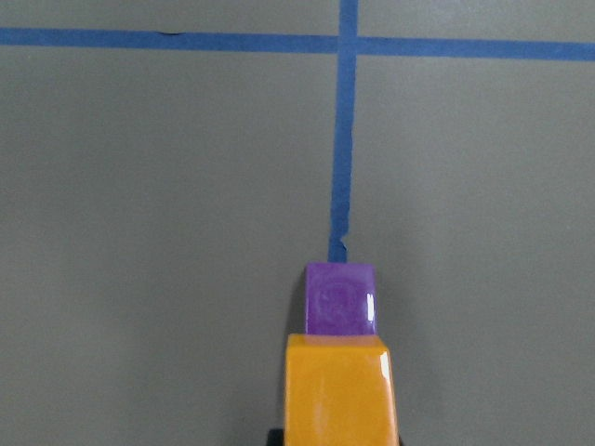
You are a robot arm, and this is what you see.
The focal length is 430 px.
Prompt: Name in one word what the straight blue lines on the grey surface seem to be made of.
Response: Tape

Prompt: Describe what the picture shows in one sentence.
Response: An orange block at the bottom edge sits in front of or above a purple block on a grey surface marked with crossing blue lines.

Prompt: Is point 376,198 less than 6 inches out from the lens?
Response: No.

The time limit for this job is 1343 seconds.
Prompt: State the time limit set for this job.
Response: 1343 seconds

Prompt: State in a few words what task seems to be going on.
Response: Picking or stacking blocks

Prompt: Point 132,243 closer than 20 inches to the lens?
Response: Yes.

